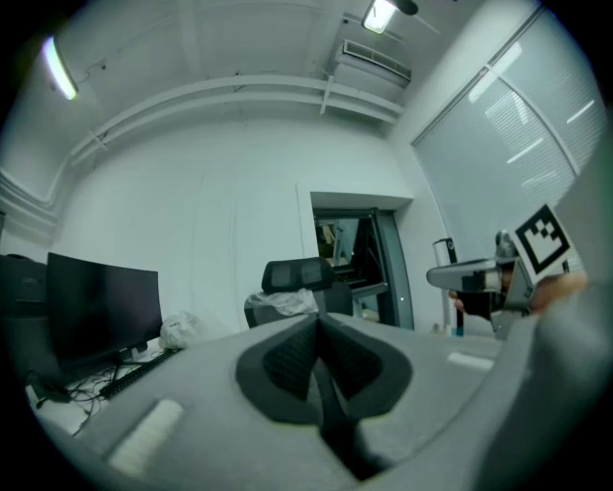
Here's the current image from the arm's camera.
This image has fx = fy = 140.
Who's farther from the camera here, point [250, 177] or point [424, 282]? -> Probably point [424, 282].
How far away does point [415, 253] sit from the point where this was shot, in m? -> I'd estimate 1.57 m.
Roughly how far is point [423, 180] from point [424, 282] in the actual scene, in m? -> I'd say 1.18 m.
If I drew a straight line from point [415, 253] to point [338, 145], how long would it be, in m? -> About 1.59 m, straight-line.
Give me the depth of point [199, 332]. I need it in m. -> About 0.71 m from the camera.
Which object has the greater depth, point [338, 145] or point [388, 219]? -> Point [388, 219], by depth.
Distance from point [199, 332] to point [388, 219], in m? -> 2.30 m
